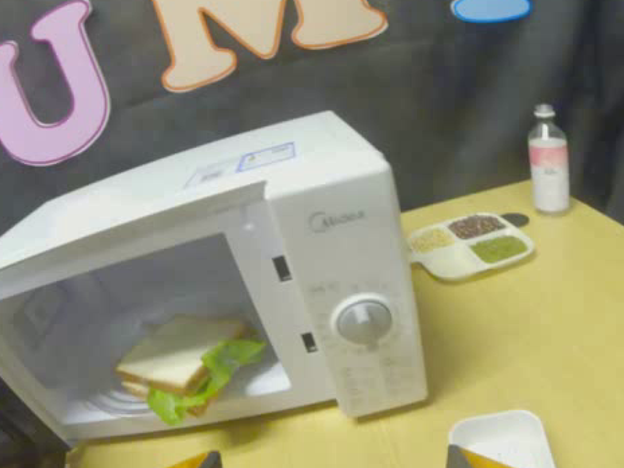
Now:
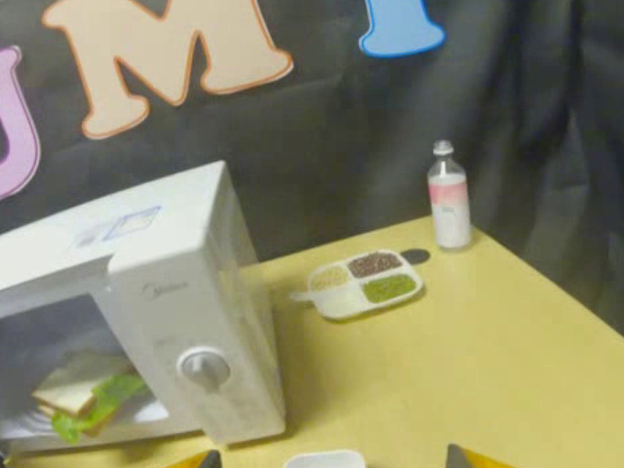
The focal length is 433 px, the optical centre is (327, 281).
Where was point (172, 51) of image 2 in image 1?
[262, 5]
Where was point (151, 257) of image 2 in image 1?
[318, 182]
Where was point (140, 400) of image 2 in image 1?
[254, 368]
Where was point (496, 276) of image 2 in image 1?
[602, 239]
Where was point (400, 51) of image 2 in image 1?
[490, 18]
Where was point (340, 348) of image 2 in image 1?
[461, 310]
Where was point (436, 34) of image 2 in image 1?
[523, 4]
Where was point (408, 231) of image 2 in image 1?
[502, 196]
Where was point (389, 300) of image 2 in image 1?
[502, 261]
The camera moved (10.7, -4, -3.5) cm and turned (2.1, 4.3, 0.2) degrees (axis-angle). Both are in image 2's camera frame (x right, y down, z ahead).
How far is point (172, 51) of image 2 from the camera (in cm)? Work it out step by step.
Same point in image 1: (262, 5)
Lens distortion: too large to triangulate
Estimated depth ≈ 57.6 cm
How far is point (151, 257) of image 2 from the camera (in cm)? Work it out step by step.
Same point in image 1: (318, 182)
Lens distortion: too large to triangulate
Estimated depth ≈ 30.0 cm
